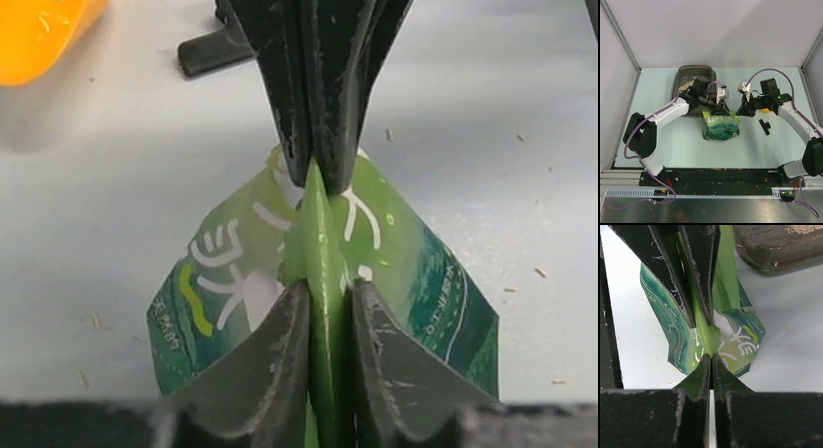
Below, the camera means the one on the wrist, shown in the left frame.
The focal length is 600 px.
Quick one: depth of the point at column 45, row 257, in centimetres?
33.2 cm or so.
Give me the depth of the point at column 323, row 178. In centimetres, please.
I'd estimate 15.9 cm.
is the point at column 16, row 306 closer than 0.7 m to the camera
Yes.
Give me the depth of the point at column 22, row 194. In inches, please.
Looks like 13.5 in.
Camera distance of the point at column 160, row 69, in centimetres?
Maybe 37.3 cm.
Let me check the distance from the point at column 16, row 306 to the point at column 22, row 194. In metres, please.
They're about 0.063 m apart.
